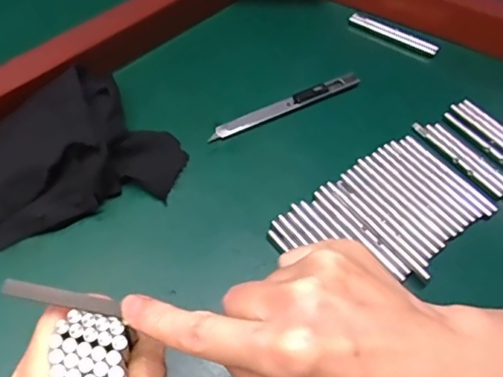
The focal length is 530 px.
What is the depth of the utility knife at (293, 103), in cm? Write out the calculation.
Opposite edges: (210, 137), (358, 77)
Physical size parallel to the image plane: about 12.3 cm
Apparent size = sqrt((358 - 210)^2 + (137 - 77)^2) = 160 px
Distance from the camera = focal length * physical size / apparent size = 530 * 12.3 / 160 = 40.7 cm
